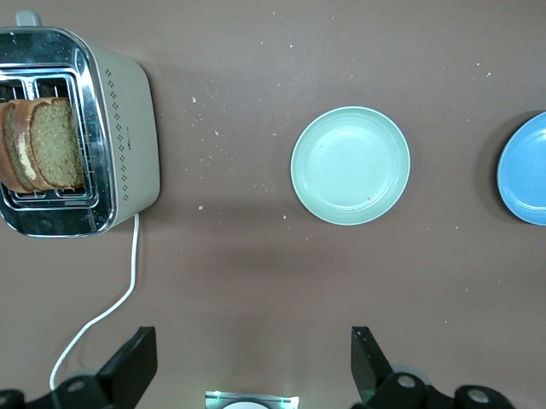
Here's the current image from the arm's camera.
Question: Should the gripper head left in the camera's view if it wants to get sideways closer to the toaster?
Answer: Yes.

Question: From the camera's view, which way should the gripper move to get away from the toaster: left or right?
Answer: Right.

